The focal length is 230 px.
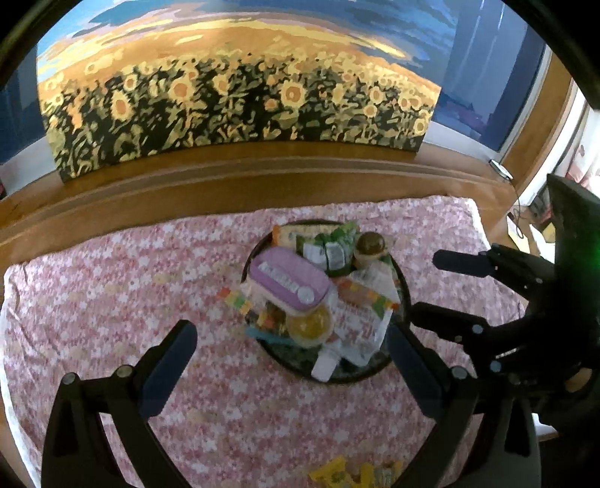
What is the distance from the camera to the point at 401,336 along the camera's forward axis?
0.091 m

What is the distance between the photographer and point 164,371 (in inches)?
2.84

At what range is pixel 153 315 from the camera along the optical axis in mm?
182

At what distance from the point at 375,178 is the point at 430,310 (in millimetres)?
195

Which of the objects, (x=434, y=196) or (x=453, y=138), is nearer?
(x=434, y=196)

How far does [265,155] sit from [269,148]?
1.3 centimetres

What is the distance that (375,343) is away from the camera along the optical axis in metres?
0.176

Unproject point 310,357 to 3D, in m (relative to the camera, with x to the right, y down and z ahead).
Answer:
(0.018, 0.089, 0.186)

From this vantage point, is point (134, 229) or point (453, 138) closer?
point (134, 229)

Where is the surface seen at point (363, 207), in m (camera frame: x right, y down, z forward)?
(0.095, -0.062, 0.282)

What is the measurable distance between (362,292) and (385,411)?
11.9cm

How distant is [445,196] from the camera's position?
0.325 m

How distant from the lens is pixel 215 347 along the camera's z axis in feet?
0.592

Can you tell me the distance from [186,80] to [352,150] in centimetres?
20.5

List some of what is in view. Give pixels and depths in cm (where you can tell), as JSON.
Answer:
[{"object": "sunflower painting", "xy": [240, 105], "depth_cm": 18.8}, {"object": "purple tin", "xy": [286, 280], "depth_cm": 16.3}, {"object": "raised wooden ledge", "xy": [262, 176], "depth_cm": 21.6}, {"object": "yellow jelly cup", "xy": [309, 324], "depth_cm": 17.2}, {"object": "brown-topped cup", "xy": [371, 244], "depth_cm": 20.8}, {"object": "round dark tray", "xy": [404, 296]}]

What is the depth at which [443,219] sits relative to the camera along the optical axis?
0.317 metres

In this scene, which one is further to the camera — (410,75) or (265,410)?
(410,75)

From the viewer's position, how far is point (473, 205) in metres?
0.345
